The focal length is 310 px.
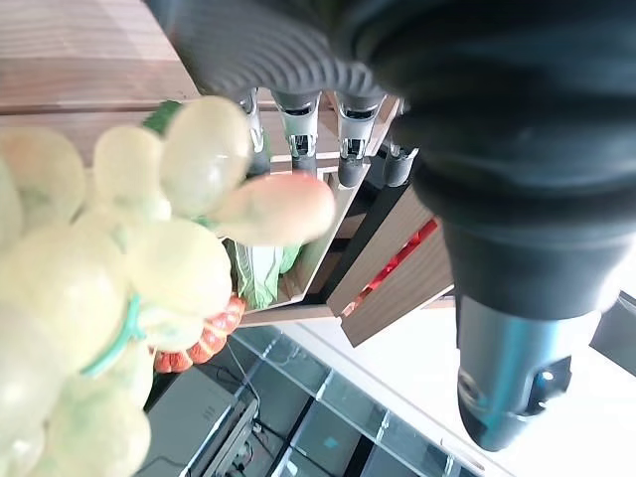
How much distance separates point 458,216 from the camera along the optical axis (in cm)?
5.4

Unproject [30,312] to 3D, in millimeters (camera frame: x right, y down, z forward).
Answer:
(-60, 11, 63)

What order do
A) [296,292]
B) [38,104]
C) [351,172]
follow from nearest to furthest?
[351,172] → [38,104] → [296,292]

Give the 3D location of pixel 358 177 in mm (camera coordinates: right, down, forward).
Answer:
(18, -44, 173)

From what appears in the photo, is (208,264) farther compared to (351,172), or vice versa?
(351,172)

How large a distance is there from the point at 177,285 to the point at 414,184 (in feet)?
0.215

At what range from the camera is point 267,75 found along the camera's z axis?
0.260ft

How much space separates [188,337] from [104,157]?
0.196 feet

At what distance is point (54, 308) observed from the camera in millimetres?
65

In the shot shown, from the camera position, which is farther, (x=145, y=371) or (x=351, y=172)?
(x=351, y=172)

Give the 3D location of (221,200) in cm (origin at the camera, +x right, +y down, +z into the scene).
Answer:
(-3.4, -1.8, 10.1)

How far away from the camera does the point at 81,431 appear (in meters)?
0.067

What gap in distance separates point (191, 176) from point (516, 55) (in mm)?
83

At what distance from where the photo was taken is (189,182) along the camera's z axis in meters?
0.092

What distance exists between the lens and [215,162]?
9.2cm

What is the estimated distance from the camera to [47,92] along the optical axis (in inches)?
9.48

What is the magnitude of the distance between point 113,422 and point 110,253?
40 millimetres

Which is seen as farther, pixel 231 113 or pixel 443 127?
pixel 231 113

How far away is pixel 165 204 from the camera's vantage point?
0.094 meters

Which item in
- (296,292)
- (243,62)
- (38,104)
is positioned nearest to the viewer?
(243,62)

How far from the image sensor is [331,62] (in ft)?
0.244

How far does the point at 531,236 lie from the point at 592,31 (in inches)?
1.00

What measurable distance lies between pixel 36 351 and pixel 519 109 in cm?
9.1
